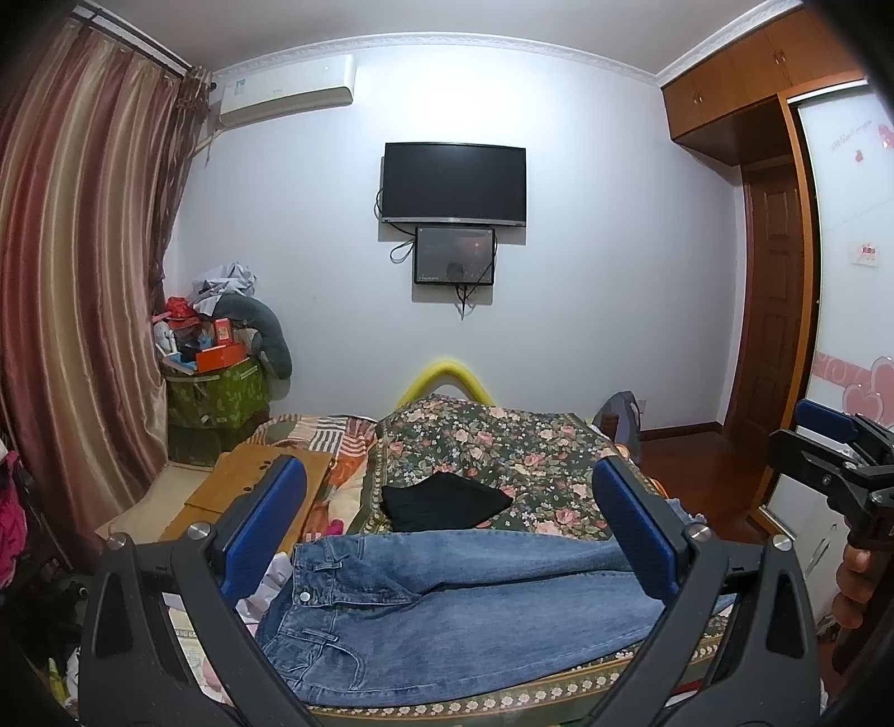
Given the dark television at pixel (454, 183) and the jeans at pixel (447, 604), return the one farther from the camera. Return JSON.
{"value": "dark television"}

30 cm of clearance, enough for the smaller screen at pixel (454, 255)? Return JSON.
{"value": false}

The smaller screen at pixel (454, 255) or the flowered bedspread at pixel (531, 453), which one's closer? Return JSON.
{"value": "flowered bedspread"}

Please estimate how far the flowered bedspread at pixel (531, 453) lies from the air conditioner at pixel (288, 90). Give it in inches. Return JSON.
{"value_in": 83.9}

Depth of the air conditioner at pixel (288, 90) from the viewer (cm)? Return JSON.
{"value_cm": 131.2}

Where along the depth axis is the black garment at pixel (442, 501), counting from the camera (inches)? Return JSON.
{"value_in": 28.7}

